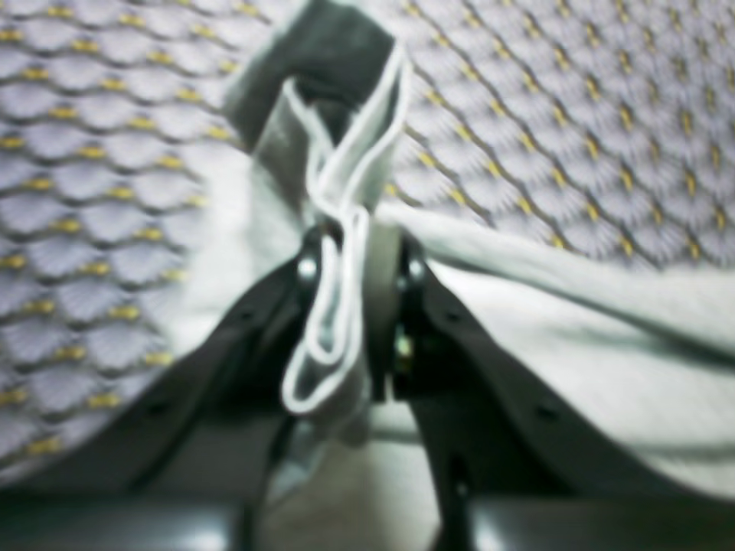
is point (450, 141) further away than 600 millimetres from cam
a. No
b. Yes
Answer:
a
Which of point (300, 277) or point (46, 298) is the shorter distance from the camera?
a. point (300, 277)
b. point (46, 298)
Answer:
a
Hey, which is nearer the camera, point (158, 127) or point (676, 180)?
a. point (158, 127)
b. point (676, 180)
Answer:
a
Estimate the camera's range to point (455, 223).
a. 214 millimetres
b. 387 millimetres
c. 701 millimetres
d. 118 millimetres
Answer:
a
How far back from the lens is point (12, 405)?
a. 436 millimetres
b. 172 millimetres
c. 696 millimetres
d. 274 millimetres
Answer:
b
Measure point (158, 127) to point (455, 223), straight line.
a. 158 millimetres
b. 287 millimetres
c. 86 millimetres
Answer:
a
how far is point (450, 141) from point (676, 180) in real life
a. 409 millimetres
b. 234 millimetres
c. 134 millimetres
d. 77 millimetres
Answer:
c
